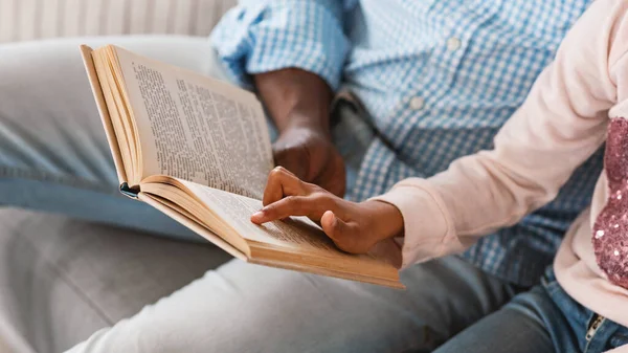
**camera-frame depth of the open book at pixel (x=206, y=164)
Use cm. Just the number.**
72.9

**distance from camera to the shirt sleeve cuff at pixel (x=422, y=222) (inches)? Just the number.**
30.7

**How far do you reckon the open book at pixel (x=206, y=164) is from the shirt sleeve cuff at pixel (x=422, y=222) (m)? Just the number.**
0.166

